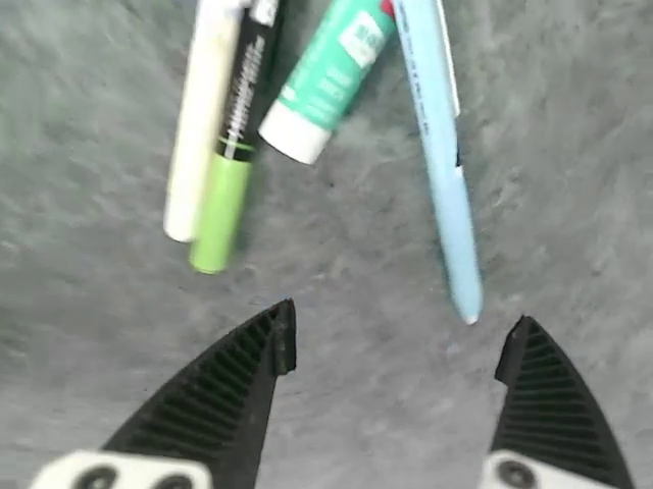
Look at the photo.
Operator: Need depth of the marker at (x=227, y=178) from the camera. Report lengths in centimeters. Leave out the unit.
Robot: 15.0
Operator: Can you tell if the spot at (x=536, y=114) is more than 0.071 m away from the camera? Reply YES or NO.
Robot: YES
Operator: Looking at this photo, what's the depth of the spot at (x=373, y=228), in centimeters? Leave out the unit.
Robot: 17.4
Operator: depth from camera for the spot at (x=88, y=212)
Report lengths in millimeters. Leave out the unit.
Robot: 159
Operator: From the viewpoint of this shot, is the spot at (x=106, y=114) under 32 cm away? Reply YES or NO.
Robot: YES
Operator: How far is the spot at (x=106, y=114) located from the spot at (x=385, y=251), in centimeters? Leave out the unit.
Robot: 10.7
